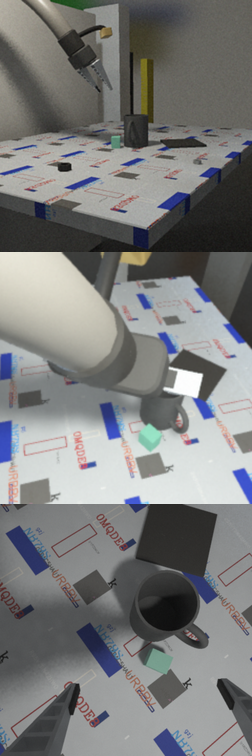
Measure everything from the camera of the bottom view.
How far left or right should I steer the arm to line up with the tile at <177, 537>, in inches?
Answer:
Right by 2.5 inches
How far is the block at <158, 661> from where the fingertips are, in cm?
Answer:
About 13.3 centimetres
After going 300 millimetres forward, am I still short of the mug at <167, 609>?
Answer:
No
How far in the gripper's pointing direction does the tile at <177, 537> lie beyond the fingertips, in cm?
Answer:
About 24.6 centimetres
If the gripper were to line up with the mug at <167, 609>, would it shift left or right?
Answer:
Right
